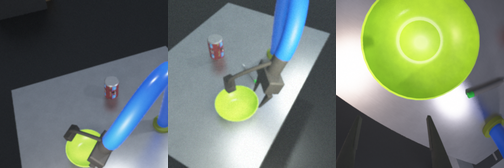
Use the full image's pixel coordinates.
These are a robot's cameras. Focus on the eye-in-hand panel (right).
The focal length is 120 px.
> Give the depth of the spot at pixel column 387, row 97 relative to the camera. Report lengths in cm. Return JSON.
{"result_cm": 22.6}
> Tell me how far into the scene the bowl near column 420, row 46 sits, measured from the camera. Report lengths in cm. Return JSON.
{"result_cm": 19.0}
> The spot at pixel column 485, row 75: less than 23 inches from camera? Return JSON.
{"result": true}
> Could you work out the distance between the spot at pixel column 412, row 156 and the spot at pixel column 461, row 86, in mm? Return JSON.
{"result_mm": 1558}
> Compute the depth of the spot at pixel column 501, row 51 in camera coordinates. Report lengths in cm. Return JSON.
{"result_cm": 23.0}
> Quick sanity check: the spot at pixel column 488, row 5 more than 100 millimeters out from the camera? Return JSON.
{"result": true}
